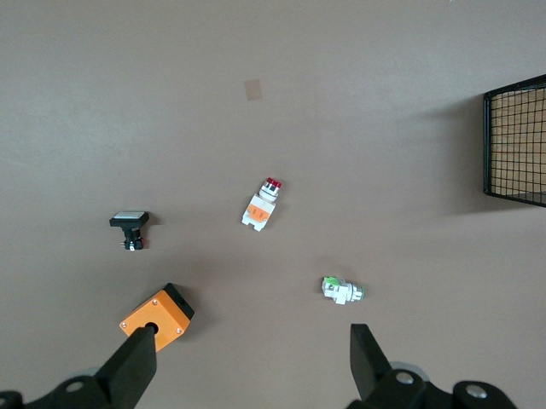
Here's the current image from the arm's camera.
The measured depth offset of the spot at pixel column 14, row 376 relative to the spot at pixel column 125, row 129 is 0.088 metres.
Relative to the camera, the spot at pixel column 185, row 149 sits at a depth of 0.517 metres.
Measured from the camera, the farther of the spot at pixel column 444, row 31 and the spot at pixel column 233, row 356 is the spot at pixel column 233, row 356.
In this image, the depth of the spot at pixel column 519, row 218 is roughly 0.527 metres.
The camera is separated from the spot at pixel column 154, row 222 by 0.541 metres.
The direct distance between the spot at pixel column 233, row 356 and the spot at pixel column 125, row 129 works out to 0.426 metres.
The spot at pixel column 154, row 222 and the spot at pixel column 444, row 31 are 0.530 metres apart.
